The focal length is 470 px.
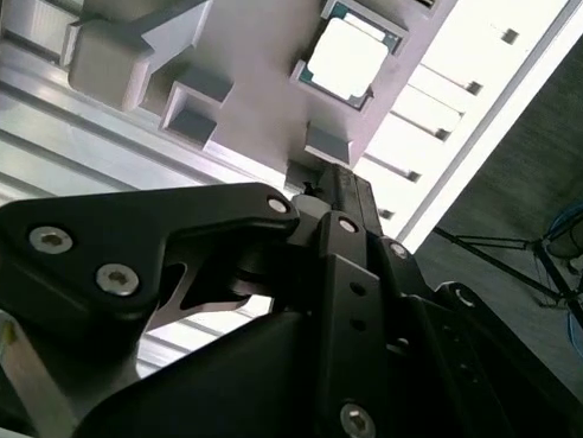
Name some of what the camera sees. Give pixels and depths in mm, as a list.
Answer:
- cpu (348, 58): 306 mm

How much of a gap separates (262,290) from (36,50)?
320mm

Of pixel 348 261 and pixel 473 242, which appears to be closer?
pixel 348 261

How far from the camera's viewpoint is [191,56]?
1.079ft

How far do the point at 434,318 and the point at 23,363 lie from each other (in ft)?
0.239

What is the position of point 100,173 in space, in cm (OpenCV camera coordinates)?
(-15.7, -3.7, 39.1)

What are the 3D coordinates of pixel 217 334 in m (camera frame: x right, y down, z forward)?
(-0.074, 0.116, 0.478)

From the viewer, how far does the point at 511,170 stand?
4.157 ft

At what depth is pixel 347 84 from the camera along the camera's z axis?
315mm

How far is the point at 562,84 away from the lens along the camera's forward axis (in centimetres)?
113.2

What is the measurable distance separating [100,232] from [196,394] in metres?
0.034

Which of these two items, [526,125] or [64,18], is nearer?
[64,18]

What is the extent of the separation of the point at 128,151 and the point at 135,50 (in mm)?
196

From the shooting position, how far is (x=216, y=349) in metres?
0.073

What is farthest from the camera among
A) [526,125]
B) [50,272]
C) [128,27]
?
[526,125]

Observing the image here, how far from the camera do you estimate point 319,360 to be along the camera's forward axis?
0.235ft

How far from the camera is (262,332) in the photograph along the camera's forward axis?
0.262 feet

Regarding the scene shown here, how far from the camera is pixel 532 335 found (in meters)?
1.545
